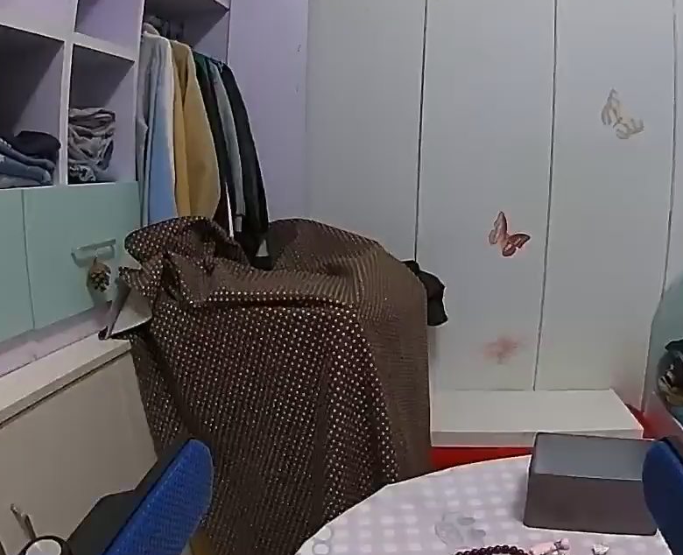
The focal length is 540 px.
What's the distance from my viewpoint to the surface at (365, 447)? 0.90 metres
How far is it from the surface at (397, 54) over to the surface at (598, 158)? 0.68 metres
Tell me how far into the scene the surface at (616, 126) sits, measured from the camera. 1.41 metres
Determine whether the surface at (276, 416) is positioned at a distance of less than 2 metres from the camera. yep
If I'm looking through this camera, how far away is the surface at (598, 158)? 1.44 metres
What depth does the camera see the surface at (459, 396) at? 1.60 metres
